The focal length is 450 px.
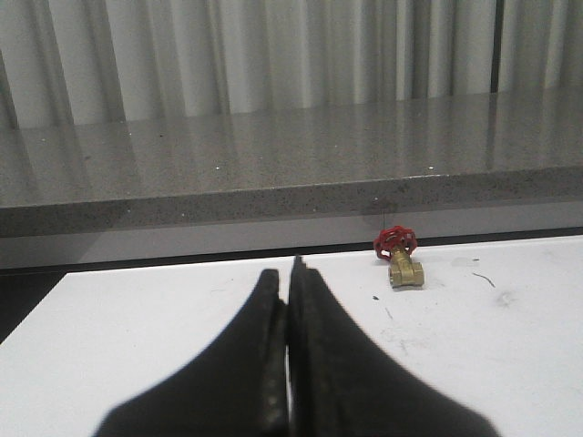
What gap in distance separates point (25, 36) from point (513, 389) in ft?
3.982

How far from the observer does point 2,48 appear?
3.527ft

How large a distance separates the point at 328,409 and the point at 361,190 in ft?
1.636

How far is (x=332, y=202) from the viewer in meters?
0.563

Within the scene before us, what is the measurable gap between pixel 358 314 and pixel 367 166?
0.762 feet

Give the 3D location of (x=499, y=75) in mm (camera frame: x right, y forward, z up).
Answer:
(524, 1138, 312)

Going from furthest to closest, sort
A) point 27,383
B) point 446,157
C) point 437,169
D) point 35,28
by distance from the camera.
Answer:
point 35,28 → point 446,157 → point 437,169 → point 27,383

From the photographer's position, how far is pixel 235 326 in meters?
0.091

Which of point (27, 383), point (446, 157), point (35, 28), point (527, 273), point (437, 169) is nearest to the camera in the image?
point (27, 383)

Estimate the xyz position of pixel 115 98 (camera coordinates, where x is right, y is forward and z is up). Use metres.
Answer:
(-0.458, 1.164, 0.258)

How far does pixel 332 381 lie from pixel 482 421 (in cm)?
2.1

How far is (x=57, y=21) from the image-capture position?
41.66 inches

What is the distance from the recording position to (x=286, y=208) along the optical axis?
567 millimetres

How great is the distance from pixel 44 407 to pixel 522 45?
1.220 metres

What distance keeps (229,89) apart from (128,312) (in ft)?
2.595

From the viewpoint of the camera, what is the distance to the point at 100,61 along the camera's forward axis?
1.126m

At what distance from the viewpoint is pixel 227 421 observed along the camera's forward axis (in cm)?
5.6

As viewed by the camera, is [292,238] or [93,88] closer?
[292,238]

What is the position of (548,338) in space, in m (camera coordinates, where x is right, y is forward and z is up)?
(0.225, 0.395, -0.123)

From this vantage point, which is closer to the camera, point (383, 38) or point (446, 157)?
point (446, 157)

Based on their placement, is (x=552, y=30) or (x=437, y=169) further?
(x=552, y=30)

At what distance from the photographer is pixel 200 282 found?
536 mm

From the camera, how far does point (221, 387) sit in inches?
2.60
